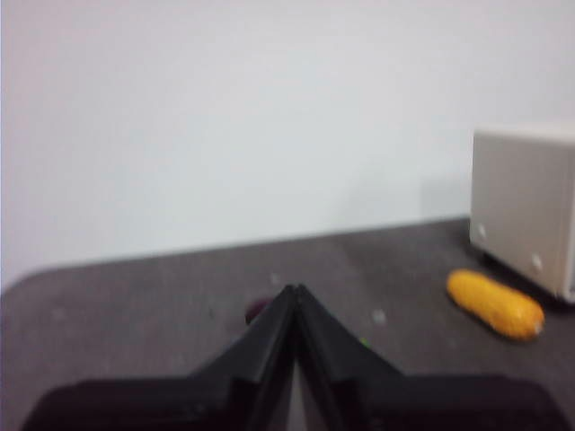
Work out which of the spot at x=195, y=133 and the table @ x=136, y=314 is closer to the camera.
the table @ x=136, y=314

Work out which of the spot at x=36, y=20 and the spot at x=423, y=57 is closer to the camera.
the spot at x=36, y=20

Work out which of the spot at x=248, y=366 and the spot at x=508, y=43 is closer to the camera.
the spot at x=248, y=366

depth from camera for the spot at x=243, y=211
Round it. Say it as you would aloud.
seventy-eight centimetres

